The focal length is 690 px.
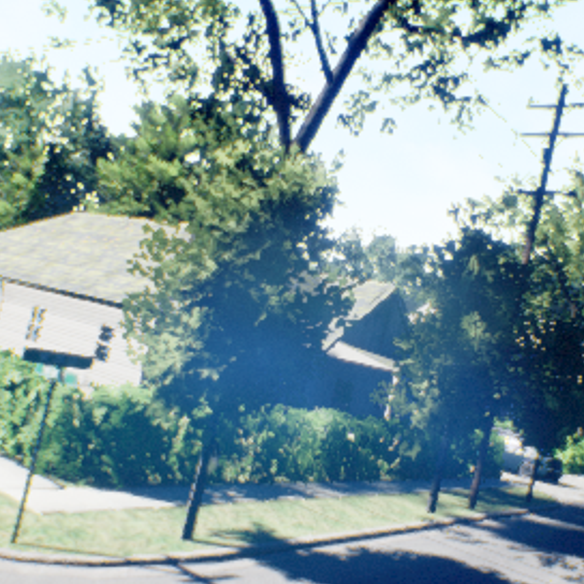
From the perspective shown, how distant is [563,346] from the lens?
71.7ft

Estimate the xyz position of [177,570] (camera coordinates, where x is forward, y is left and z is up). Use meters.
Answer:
(9.32, 1.53, -3.81)

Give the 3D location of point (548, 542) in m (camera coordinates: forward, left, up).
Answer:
(16.45, -6.48, -6.31)

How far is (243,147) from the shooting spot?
34.3 feet

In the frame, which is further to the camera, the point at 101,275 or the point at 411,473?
the point at 101,275

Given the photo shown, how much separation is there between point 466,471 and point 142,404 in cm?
1653

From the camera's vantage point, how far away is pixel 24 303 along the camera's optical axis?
31.6 m

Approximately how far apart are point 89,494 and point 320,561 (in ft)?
13.4

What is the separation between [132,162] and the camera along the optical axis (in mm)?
68306

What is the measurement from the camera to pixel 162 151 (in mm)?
67215

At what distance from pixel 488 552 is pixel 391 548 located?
2654 mm

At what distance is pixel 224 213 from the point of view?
32.7 ft

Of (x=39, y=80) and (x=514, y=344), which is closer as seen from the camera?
(x=514, y=344)

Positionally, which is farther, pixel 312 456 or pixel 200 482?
pixel 312 456

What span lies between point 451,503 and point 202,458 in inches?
406

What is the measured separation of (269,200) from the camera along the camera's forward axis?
10196mm

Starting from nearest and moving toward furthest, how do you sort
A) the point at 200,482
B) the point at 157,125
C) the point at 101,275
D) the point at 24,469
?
the point at 200,482, the point at 24,469, the point at 101,275, the point at 157,125

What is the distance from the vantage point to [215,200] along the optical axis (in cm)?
974

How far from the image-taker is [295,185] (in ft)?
32.8

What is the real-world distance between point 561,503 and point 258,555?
54.8ft

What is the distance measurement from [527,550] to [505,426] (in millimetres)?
36118

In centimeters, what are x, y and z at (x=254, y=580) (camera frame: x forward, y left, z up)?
(957, 50, -410)

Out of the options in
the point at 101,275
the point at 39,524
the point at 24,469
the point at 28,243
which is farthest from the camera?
the point at 28,243
